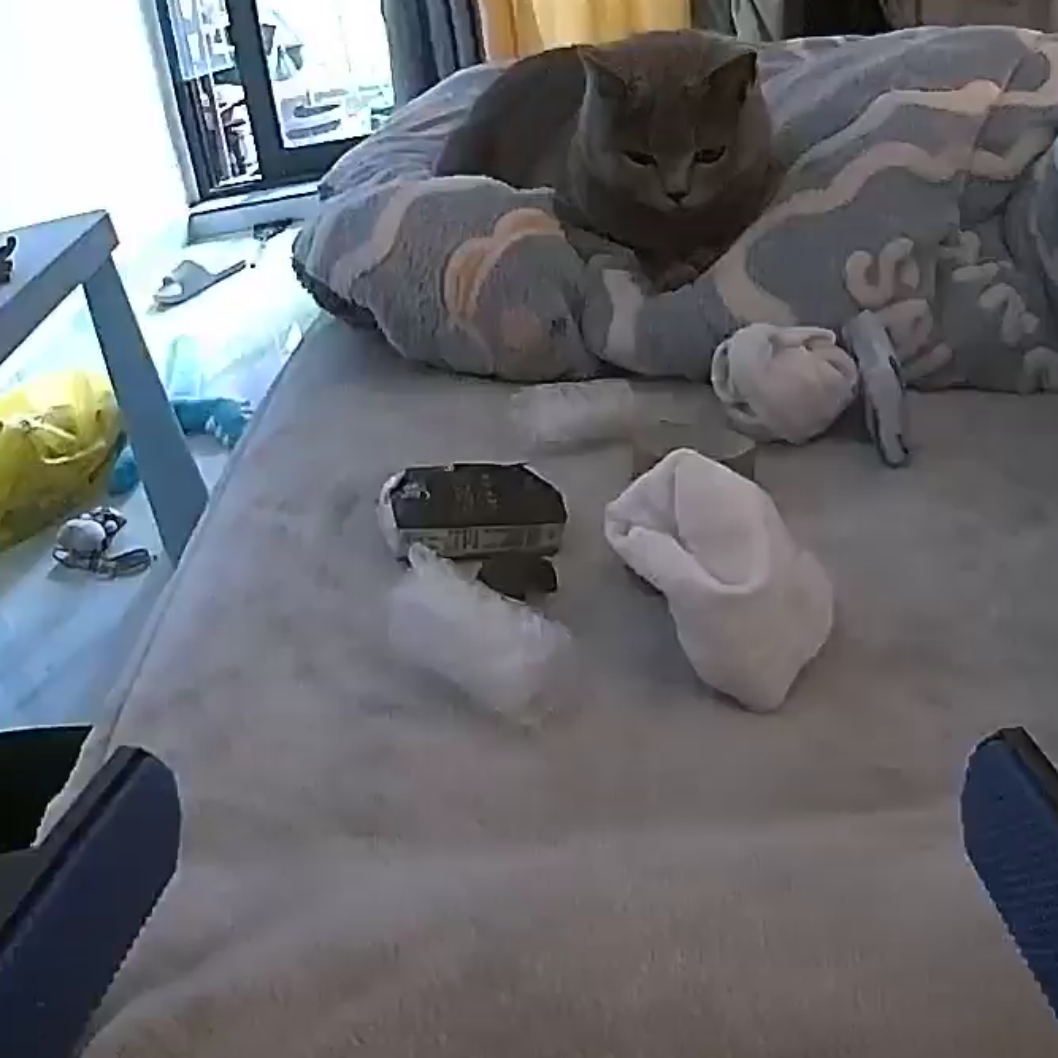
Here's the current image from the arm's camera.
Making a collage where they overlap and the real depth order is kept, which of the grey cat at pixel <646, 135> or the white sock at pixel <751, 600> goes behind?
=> the grey cat
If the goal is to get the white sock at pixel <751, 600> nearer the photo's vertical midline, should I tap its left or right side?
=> right
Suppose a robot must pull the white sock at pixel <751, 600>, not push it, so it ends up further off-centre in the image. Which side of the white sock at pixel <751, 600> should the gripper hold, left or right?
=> right
